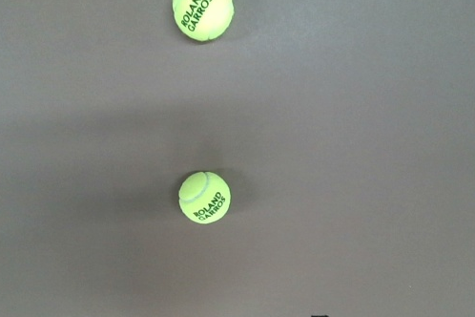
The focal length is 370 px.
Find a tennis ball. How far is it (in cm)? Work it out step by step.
Position in the image: (203, 10)
Endpoints: (173, 12), (232, 1)
Span in the image = √((232 − 173)² + (12 − 1)²) = 60 px
Real span ≈ 6.5 cm
Depth = focal length × real span / span in the image = 370 × 6.5 / 60 = 40.1 cm
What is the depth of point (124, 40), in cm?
45.3
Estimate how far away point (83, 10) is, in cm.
44.2
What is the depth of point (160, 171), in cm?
50.6
